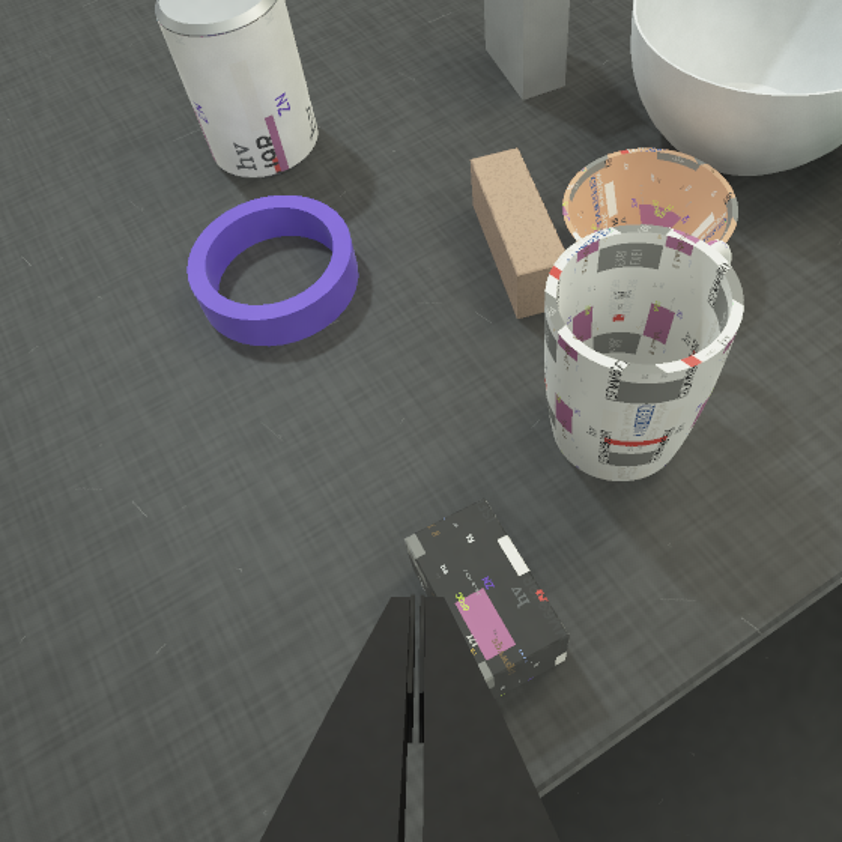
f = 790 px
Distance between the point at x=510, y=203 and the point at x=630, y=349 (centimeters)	11.1 centimeters
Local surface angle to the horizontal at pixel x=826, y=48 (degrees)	61 degrees
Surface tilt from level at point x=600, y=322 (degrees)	86 degrees
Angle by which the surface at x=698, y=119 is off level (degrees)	81 degrees
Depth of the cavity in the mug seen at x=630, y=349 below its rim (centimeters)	9.8 centimeters
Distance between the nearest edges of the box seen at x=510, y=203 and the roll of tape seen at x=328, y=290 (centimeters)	7.9 centimeters
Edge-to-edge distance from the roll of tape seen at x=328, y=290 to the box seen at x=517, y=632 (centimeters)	15.6 centimeters
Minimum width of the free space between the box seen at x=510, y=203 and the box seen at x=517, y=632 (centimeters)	13.0 centimeters
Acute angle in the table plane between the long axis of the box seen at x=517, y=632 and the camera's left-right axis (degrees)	63 degrees
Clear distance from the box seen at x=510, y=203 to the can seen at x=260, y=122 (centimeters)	12.2 centimeters
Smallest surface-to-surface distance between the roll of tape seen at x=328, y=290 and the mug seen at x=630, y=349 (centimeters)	13.4 centimeters
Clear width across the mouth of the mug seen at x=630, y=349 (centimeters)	6.9 centimeters
